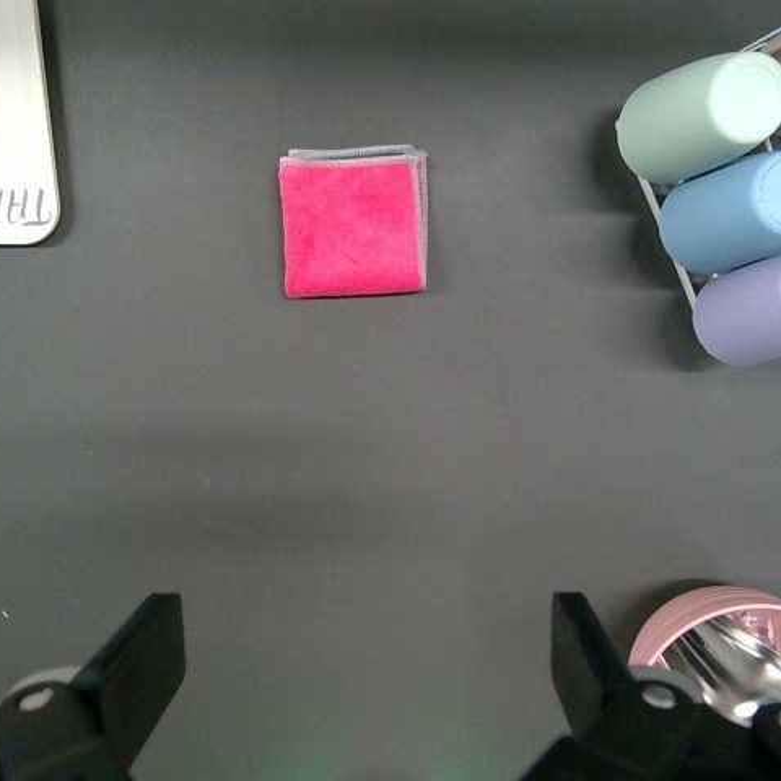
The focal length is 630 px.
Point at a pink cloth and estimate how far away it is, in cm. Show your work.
Location: (353, 207)
Endpoints: (351, 149), (357, 294)
Apparent size = sqrt((357 - 351)^2 + (294 - 149)^2) = 145 px
Physical size ≈ 11.9 cm
Distance from the camera = focal length * physical size / apparent size = 630 * 11.9 / 145 = 51.7 cm
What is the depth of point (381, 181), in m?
0.517
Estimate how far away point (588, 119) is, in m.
0.521
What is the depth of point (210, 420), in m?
0.581
